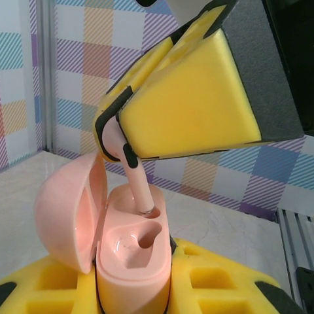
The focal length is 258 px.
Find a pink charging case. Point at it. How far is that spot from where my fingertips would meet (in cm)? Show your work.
Where the fingertips would meet: pixel (135, 255), depth ≈ 9.3 cm
Pink charging case: pixel (131, 262), depth ≈ 7.4 cm
Forward = object depth - fingertip depth = 7.4 - 9.3 = -1.9 cm
Right of the fingertips ≈ -0.1 cm
Down from the fingertips ≈ -0.5 cm
Total distance = √(forward² + right² + down²) = √((-1.9)² + (-0.1)² + (-0.5)²) = 2.0 cm
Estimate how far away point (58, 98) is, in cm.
82.9
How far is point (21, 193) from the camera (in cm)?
61.4
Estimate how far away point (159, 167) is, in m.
0.780
